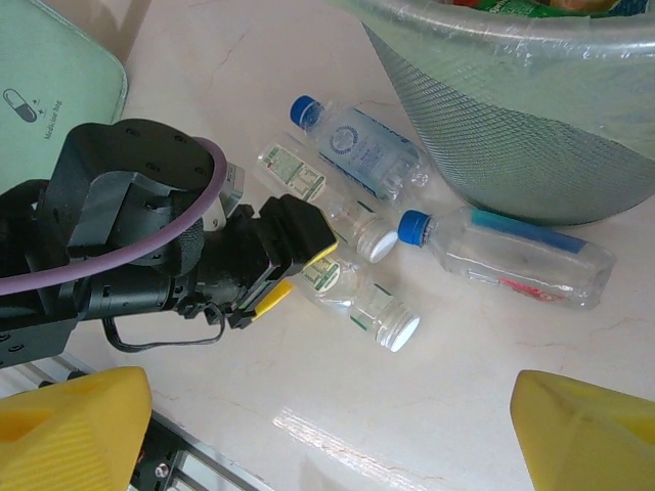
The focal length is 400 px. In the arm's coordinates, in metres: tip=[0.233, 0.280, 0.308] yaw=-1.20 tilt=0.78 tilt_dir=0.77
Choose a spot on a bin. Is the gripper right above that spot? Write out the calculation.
Bin: at (532, 133)
Spot straight below the gripper: (446, 356)
Offset right in the image: about 0.060 m
Offset up in the image: about 0.096 m
Image right, in the arm's axes = (cos(yaw), sin(yaw)) = (cos(-1.20), sin(-1.20)) = (0.362, -0.932)
Image up, in the arm's axes = (-sin(yaw), cos(yaw)) = (0.932, 0.362)
Move = offset right * image right + offset up * image up = 0.060 * (0.362, -0.932) + 0.096 * (0.932, 0.362) = (0.111, -0.021) m
Target = tip + move = (0.233, 0.280) + (0.111, -0.021) = (0.344, 0.259) m
Distance to move = sqrt(0.111^2 + (-0.021)^2) = 0.113 m
Lined up (within 0.02 m)? 0.113 >= 0.02, so no
